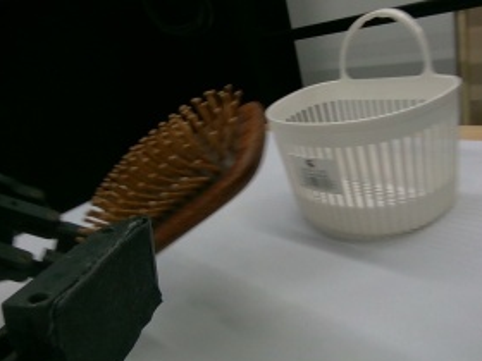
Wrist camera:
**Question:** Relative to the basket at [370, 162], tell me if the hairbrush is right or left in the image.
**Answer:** Left

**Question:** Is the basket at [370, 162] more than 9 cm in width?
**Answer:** Yes

